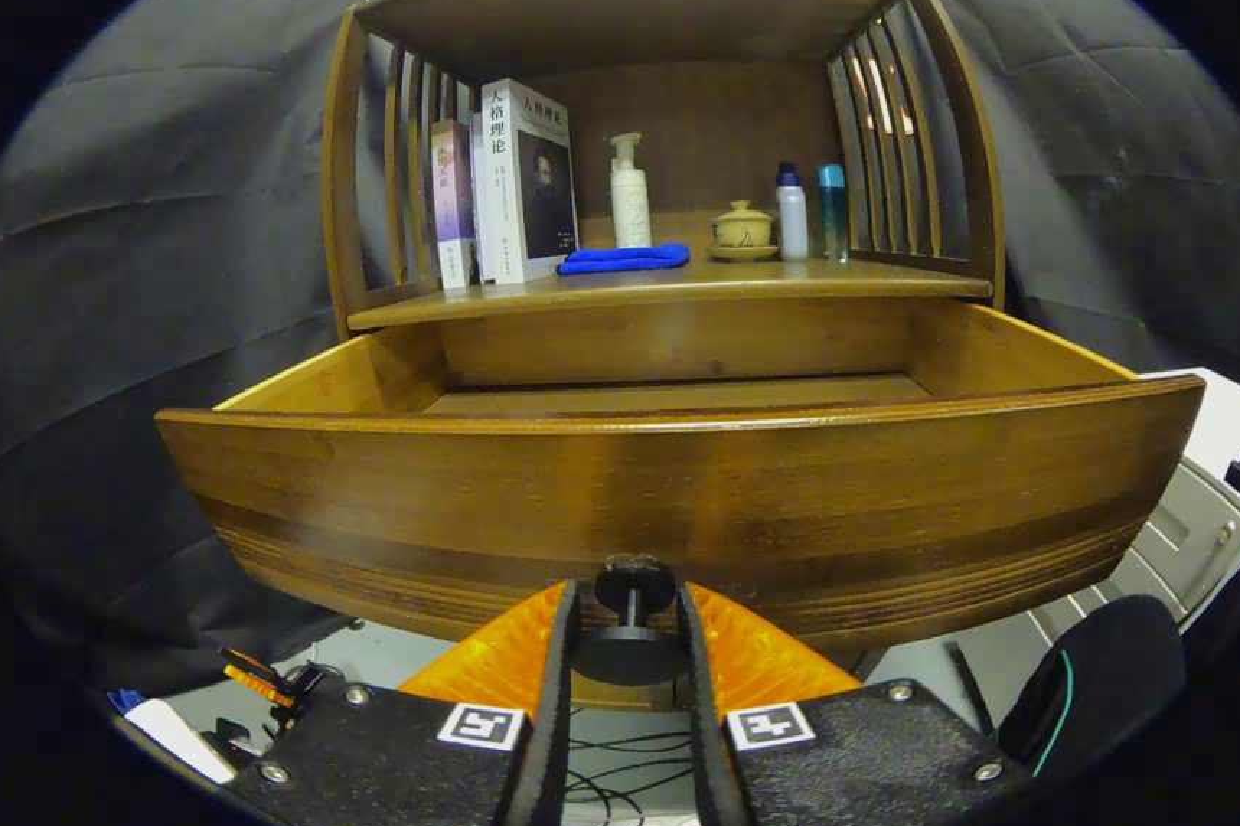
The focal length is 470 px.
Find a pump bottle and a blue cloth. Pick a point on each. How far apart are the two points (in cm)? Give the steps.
Pump bottle: pixel (630, 193), depth ≈ 51.2 cm
Blue cloth: pixel (625, 260), depth ≈ 50.2 cm
Difference across the image ≈ 10.1 cm
Depth difference = 51.2 - 50.2 = 1.0 cm
Distance = √(difference across the image² + depth difference²) = √(10.1² + 1.0²) = 10.1 cm
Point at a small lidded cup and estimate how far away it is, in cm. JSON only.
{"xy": [743, 229], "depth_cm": 49.5}
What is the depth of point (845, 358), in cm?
42.5
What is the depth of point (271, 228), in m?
0.73
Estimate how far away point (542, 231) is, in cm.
49.5
